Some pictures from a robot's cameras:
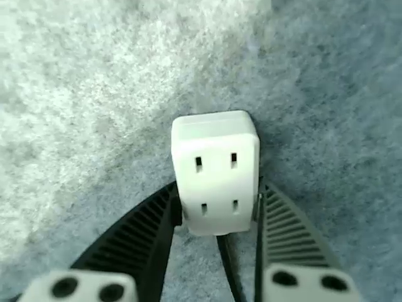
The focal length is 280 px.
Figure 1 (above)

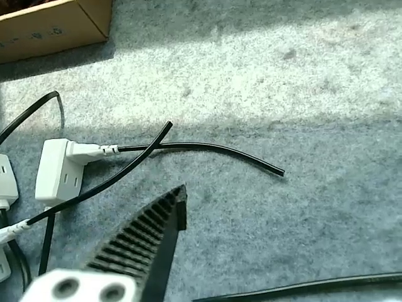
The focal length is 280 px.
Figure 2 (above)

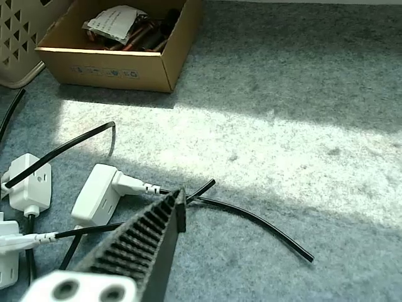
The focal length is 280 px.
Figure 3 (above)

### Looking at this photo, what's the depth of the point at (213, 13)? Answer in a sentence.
That's 15.1 inches.

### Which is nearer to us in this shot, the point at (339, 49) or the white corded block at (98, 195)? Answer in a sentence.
The white corded block at (98, 195) sits closer.

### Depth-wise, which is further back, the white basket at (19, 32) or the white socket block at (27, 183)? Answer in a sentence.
The white basket is further away.

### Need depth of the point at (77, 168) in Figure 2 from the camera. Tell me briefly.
Estimated at 8.9 inches.

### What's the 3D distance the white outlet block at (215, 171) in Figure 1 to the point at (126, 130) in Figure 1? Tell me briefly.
About 1.4 inches apart.

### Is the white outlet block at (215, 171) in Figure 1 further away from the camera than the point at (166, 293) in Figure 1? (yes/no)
No.

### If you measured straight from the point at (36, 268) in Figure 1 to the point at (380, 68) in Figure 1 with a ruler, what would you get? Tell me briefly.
Approximately 6.9 inches.

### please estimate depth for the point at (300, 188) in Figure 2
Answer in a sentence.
I'd estimate 7.2 inches.

